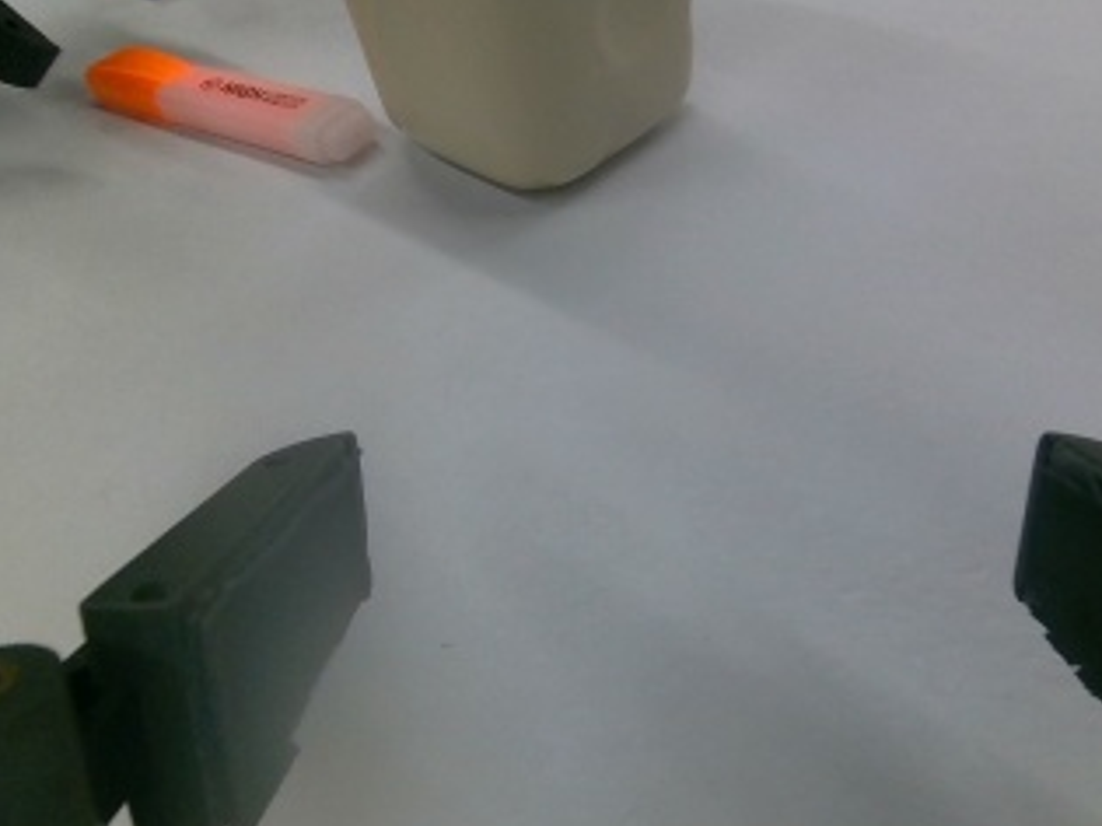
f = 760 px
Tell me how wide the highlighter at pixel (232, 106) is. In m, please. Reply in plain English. The highlighter at pixel (232, 106) measures 0.022 m across.
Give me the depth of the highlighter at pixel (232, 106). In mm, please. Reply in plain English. Relative to the camera, the highlighter at pixel (232, 106) sits at a depth of 247 mm.
